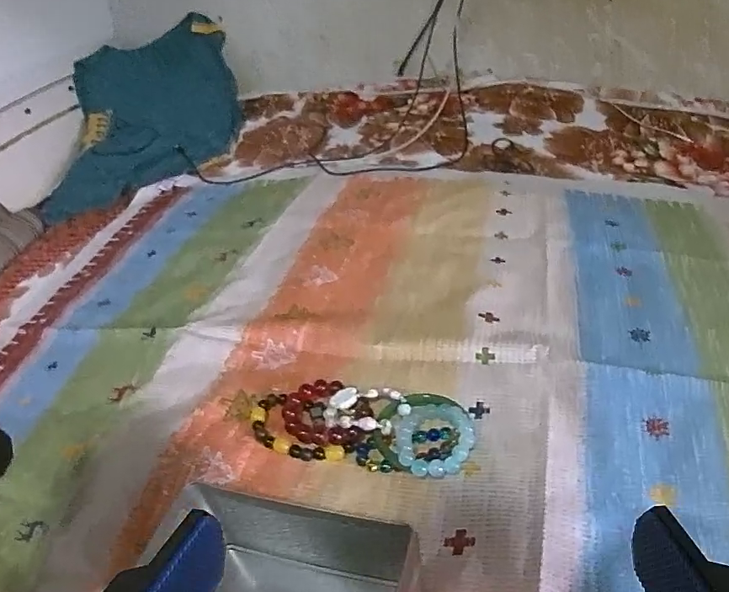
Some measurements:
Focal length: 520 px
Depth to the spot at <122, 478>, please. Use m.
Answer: 0.354 metres.
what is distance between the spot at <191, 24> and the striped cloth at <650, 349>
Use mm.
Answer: 1209 millimetres.
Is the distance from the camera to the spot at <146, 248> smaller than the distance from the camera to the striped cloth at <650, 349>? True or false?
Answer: False.
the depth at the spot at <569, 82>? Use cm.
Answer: 94.2 centimetres.
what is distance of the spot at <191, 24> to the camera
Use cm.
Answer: 109.8 centimetres.
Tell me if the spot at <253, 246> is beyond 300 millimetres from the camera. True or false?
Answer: True.
